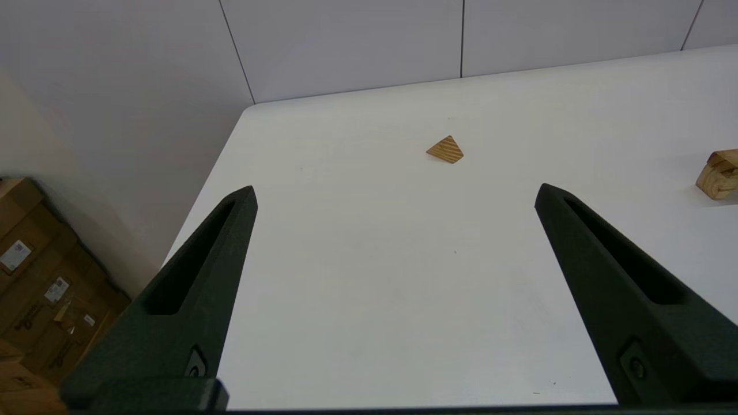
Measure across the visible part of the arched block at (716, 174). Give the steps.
True size ≈ 5.1 cm
Edges: (716, 151), (716, 200)
Size in the image = 200 - 151 = 49 px
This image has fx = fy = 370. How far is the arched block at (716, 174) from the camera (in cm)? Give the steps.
Distance = focal length * true size / size in the image = 370 * 5.1 / 49 = 38.5 cm
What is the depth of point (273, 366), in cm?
30.5
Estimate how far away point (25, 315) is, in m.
0.867
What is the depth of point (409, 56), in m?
0.677
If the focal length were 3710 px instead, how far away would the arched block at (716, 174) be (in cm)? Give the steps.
Distance = focal length * true size / size in the image = 3710 * 5.1 / 49 = 386.1 cm
